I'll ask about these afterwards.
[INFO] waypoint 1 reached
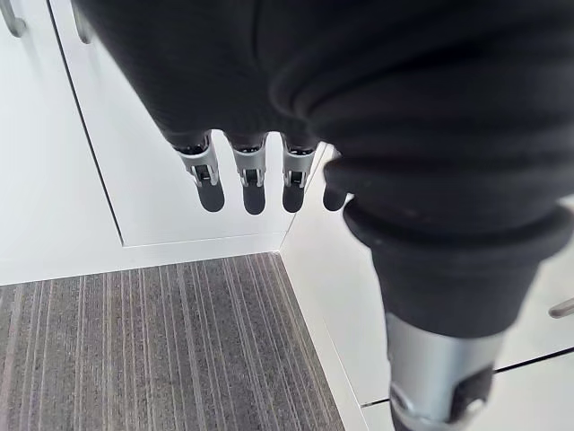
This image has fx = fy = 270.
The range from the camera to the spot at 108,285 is sixty-four centimetres.
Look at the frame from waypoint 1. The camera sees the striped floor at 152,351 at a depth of fifty-eight centimetres.
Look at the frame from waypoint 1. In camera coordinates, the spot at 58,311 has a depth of fifty-eight centimetres.
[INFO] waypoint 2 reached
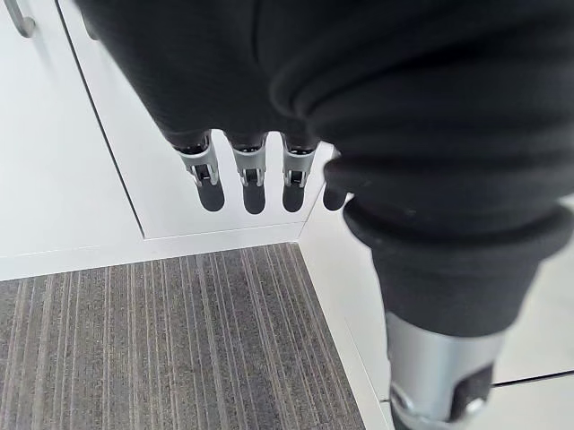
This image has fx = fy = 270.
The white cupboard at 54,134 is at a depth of forty-four centimetres.
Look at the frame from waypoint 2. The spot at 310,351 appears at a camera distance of sixty-three centimetres.
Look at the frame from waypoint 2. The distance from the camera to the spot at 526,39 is four centimetres.
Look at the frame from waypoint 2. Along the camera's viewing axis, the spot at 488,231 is six centimetres out.
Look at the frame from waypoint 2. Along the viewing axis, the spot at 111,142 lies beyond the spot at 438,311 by forty-one centimetres.
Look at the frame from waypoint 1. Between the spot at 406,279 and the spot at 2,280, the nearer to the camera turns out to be the spot at 406,279.
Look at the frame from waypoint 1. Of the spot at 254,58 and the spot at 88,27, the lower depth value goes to the spot at 254,58.
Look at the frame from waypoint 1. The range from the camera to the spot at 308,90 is six centimetres.
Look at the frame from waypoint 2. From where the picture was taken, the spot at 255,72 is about seven centimetres away.
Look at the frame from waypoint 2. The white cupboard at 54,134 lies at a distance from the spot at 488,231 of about fifty-nine centimetres.
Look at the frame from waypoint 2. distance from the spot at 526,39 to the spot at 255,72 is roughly five centimetres
